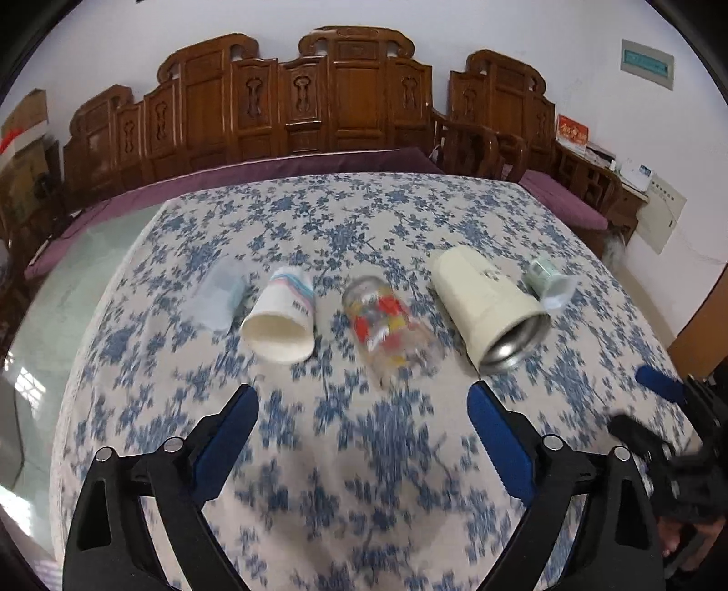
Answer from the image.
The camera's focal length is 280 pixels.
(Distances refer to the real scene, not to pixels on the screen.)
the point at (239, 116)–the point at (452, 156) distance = 95 cm
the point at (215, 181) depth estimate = 91 cm
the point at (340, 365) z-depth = 28 cm
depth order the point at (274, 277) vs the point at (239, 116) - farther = the point at (239, 116)
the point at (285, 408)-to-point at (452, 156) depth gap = 68 cm
